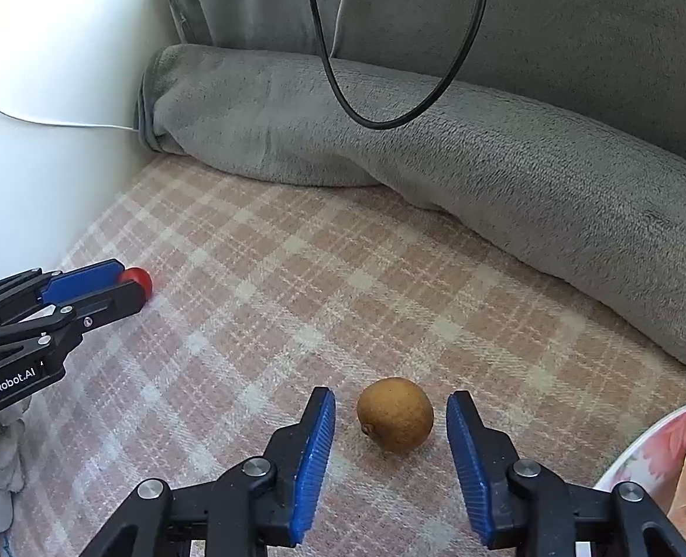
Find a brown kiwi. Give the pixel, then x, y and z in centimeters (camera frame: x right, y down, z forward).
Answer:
[395,414], at (1.7, 4.6, 11.5)

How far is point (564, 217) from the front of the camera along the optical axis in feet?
0.419

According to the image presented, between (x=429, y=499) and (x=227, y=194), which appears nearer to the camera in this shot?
(x=429, y=499)

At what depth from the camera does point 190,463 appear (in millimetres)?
141

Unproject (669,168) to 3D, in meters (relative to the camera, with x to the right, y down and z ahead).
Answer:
(0.134, -0.052, 0.100)

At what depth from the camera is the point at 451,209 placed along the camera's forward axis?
176mm

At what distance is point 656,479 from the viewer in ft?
0.253

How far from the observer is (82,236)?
0.271m

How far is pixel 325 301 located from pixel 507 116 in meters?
0.123

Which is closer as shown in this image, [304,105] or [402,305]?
[402,305]

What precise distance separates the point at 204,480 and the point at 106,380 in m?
0.093

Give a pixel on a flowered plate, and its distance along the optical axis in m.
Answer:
[642,442], 0.079 m

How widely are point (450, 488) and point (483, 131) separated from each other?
0.148 metres

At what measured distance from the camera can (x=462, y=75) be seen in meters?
0.161

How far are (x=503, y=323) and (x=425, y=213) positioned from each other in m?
0.079

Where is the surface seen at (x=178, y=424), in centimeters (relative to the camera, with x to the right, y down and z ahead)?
(-8.3, 6.9, 15.3)

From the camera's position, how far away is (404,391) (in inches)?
4.70

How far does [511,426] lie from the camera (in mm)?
125

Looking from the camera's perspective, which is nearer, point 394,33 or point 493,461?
point 493,461
